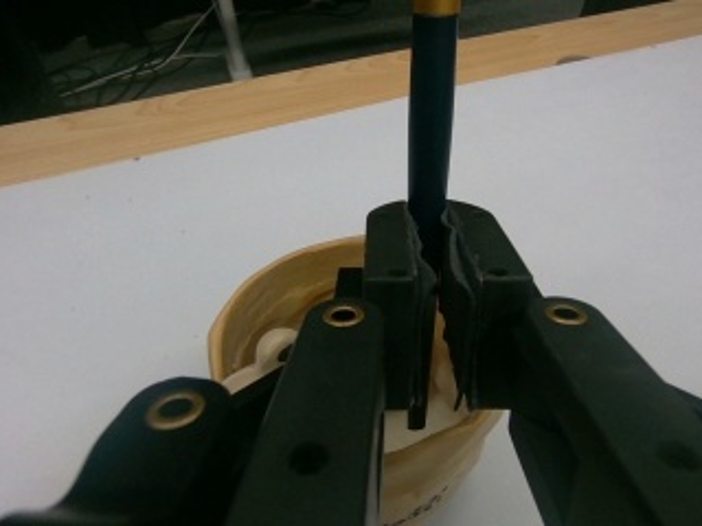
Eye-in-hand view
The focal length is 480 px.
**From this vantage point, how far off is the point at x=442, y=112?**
Looks like 8.0 centimeters.

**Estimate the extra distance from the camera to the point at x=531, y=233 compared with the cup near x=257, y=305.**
By about 11.0 centimeters.

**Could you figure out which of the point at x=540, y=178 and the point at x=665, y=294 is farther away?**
Probably the point at x=540, y=178.

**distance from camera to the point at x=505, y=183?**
It's 27.0 centimeters away.

